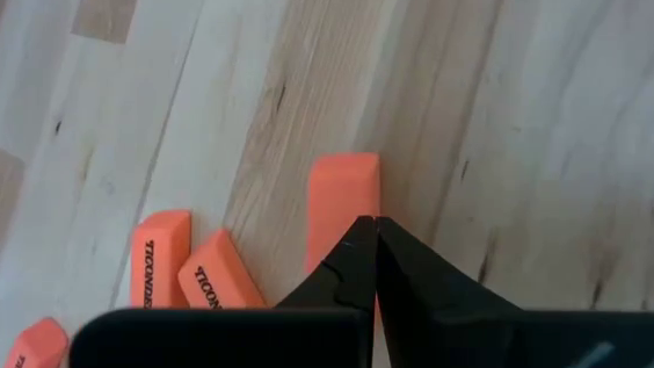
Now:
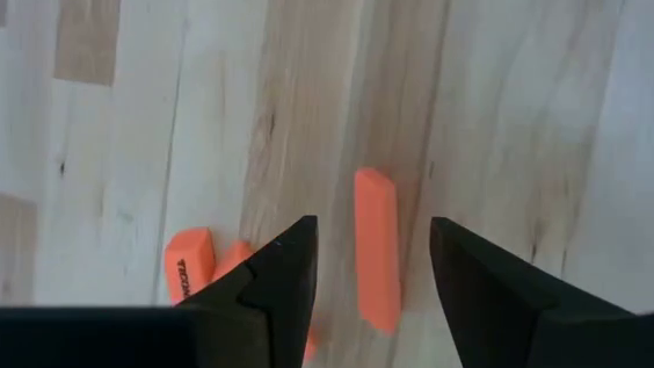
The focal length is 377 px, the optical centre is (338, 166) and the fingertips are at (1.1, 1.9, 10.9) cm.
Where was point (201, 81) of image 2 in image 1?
[213, 44]
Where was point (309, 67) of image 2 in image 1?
[332, 35]
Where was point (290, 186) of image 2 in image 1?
[288, 172]
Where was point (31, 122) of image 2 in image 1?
[40, 77]
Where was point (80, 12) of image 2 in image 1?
out of view
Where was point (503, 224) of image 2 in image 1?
[556, 251]
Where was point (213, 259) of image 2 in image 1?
[188, 247]
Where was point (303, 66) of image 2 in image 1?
[326, 34]
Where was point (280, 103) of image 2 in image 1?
[292, 75]
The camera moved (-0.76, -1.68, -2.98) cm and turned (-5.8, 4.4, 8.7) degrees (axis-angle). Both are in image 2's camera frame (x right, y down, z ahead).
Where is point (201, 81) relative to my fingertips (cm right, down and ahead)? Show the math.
Match in image 1: (213, 44)
Lens distortion: small
Corrected for the turn = (213, 44) rotated by (5.8, -4.4, -8.7) degrees = (153, 20)
Disparity in y = 20 - 81 = -61 px
Pixels from centre = 20 - 166 = -146 px
Depth = (focal length * move down - pixels from centre * move ahead) / disparity = (377 * (-1.68) - (-146) * (-2.98)) / (-61) = (-633.36 - 435.08) / (-61) = -1068.44 / (-61) = 17.5 cm
Right of the camera = (x - centre x) * depth / focal length = (201 - 338) * 17.5 / 377 = -6.4 cm
Down from the camera = (y - centre y) * depth / focal length = (81 - 166) * 17.5 / 377 = -3.9 cm
Offset = (right, down, depth) - fingertips = (-6.4, -3.9, 17.5) - (1.1, 1.9, 10.9) = (-7.5, -5.8, 6.6) cm
Would the fingertips close on that exact spot? no
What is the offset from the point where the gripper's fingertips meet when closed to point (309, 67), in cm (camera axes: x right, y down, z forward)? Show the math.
Match in image 1: (332, 35)
Lens distortion: small
Corrected for the turn = (332, 35) rotated by (5.8, -4.4, -8.7) degrees = (278, -6)
Disparity in y = -6 - 67 = -73 px
Pixels from centre = -6 - 166 = -172 px
Depth = (focal length * move down - pixels from centre * move ahead) / disparity = (377 * (-1.68) - (-172) * (-2.98)) / (-73) = (-633.36 - 512.56) / (-73) = -1145.92 / (-73) = 15.7 cm
Right of the camera = (x - centre x) * depth / focal length = (309 - 338) * 15.7 / 377 = -1.2 cm
Down from the camera = (y - centre y) * depth / focal length = (67 - 166) * 15.7 / 377 = -4.1 cm
Offset = (right, down, depth) - fingertips = (-1.2, -4.1, 15.7) - (1.1, 1.9, 10.9) = (-2.3, -6.0, 4.8) cm
Would the fingertips close on that exact spot? no
